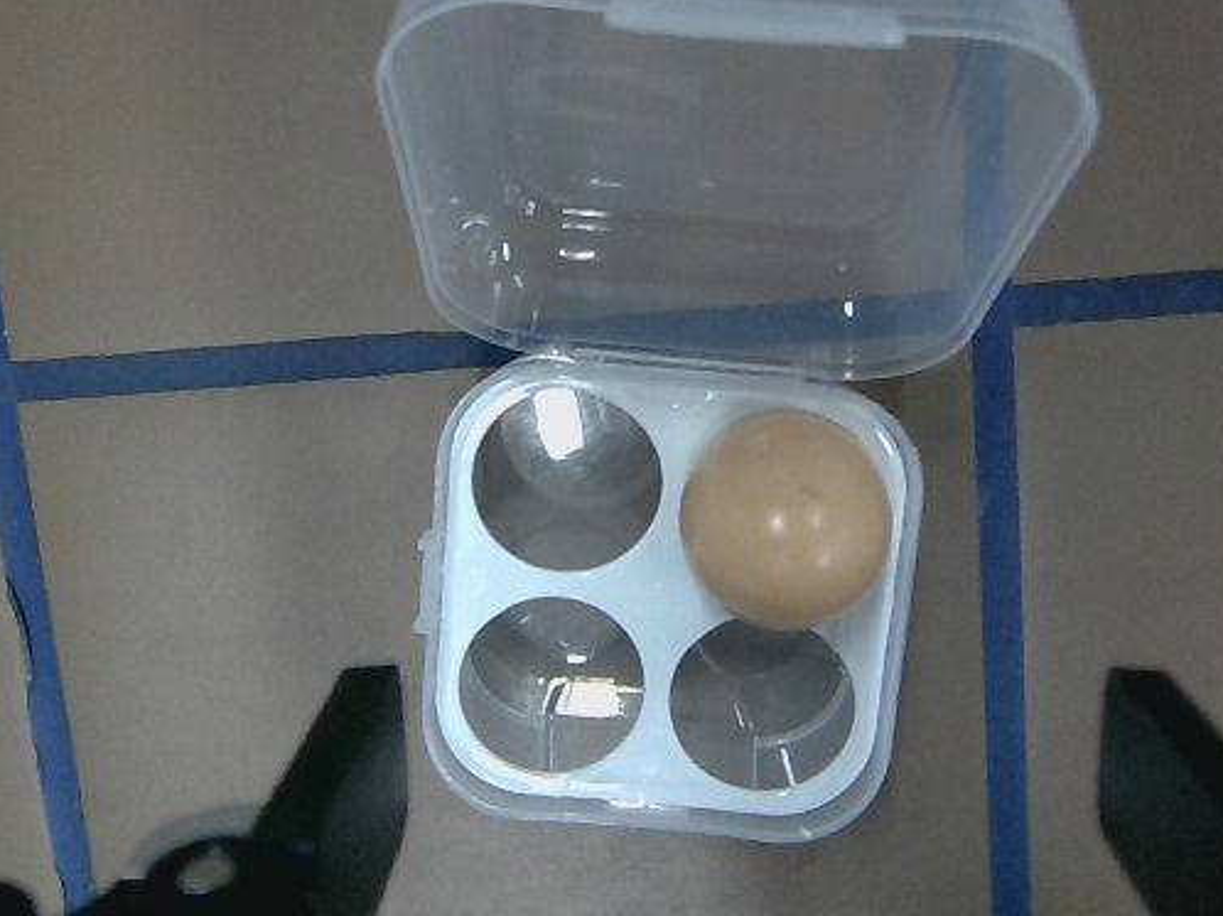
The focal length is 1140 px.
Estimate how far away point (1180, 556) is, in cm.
27.4
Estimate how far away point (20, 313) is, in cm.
27.1
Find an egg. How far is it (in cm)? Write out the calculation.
Pixel: (787, 516)
Edges: (712, 443), (863, 594)
Span in pixels = sqrt((863 - 712)**2 + (594 - 443)**2) = 214 px
Actual span ~ 4.2 cm
Depth = focal length * actual span / span in pixels = 1140 * 4.2 / 214 = 22.4 cm
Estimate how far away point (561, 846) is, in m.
0.29
